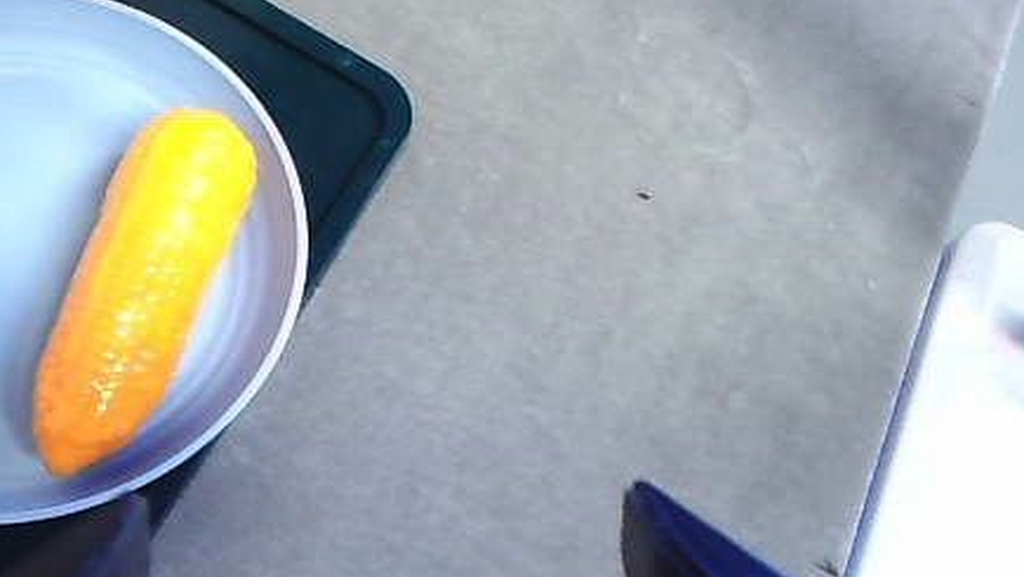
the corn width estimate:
1.8 in
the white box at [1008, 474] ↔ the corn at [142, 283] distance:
13.8 in
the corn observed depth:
14.2 in
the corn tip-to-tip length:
5.5 in
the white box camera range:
17.1 in
